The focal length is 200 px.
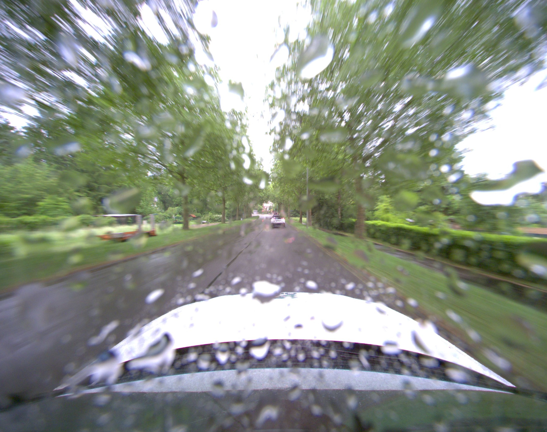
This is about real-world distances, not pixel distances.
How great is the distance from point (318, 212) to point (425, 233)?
3041cm

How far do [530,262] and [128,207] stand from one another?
203ft

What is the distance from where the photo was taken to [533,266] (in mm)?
8409

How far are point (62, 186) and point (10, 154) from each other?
111 feet

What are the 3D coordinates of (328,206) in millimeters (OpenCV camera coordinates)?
(9774, -1595, 39107)

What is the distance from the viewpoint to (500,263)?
960cm

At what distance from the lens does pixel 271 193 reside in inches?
2710

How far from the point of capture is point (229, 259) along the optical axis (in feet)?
22.6

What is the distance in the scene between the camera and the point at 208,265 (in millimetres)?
6370

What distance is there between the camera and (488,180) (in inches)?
629

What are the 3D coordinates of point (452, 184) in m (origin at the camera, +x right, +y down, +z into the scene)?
(27.05, -4.56, 31.57)

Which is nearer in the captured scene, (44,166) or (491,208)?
(491,208)

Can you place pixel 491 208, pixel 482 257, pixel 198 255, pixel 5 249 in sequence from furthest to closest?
pixel 491 208
pixel 5 249
pixel 482 257
pixel 198 255

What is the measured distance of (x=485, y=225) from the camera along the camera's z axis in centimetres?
1740

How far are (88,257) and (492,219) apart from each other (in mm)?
24631

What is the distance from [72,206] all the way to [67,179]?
459 cm

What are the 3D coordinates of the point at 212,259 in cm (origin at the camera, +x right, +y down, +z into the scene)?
(-223, 150, 703)

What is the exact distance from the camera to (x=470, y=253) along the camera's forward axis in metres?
11.2

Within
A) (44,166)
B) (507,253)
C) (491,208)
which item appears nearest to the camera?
(507,253)

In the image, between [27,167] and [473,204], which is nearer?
[473,204]

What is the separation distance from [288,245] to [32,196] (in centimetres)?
4113

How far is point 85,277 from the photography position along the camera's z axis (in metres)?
5.76

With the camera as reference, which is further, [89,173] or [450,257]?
[89,173]
